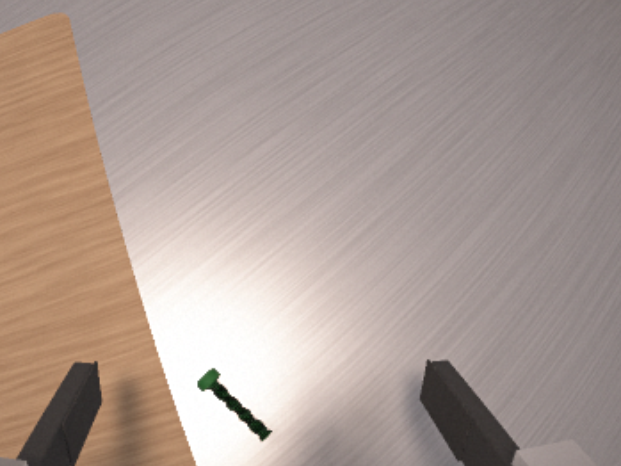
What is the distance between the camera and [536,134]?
0.24 meters

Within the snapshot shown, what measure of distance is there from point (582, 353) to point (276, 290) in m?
0.14

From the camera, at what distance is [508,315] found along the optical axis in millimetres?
197

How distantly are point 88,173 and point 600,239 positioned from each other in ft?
0.81

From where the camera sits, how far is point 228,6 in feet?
0.79

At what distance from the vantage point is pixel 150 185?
197 mm

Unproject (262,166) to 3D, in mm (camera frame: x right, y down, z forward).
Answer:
(-20, -29, 207)

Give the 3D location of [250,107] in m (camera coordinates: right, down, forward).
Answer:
(-0.027, -0.058, 0.217)

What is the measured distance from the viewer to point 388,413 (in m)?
0.18

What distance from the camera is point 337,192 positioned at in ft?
0.68

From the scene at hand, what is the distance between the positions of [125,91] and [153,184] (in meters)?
0.05

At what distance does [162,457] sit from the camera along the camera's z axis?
0.16 m

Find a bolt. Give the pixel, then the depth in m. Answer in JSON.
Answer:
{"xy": [232, 402], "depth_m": 0.164}

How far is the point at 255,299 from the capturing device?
0.608 feet

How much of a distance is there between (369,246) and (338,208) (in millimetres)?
20
